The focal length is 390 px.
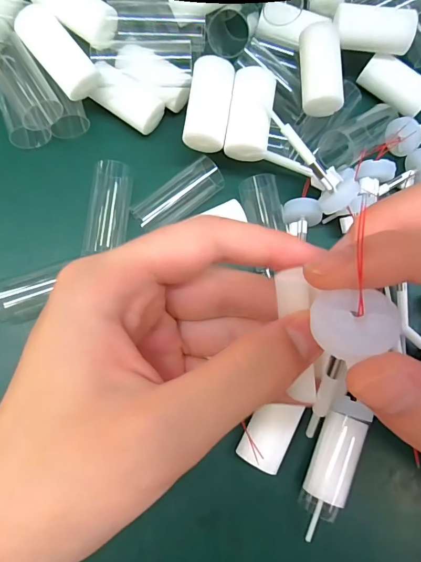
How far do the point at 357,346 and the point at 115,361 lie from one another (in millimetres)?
63

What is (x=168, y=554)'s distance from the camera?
0.191 m

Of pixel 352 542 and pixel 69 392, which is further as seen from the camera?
pixel 352 542

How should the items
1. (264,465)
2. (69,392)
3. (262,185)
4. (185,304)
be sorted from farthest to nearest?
1. (262,185)
2. (264,465)
3. (185,304)
4. (69,392)

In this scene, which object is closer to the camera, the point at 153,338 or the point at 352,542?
the point at 153,338

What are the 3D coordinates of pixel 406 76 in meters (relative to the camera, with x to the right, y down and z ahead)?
(0.111, -0.115, 0.220)

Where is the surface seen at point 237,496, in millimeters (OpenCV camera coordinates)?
(14, 109, 198)

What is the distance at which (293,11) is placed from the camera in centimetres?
20.8

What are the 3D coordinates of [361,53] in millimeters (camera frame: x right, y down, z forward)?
(85, -128, 220)

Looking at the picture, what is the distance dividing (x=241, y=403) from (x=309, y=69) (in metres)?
0.176

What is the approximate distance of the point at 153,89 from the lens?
0.690 feet

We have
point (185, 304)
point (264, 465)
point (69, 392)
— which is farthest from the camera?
point (264, 465)

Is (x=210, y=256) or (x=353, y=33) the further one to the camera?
(x=353, y=33)

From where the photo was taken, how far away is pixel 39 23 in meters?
0.190

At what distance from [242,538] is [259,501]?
0.061ft

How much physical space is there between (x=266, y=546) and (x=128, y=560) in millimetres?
68

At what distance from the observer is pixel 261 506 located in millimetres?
198

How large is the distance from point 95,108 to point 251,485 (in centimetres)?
21.7

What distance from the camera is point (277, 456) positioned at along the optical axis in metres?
0.181

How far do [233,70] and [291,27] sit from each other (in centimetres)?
5.0

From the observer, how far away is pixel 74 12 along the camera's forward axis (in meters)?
0.190

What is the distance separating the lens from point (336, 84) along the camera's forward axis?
7.76 inches

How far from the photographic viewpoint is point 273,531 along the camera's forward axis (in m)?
0.195
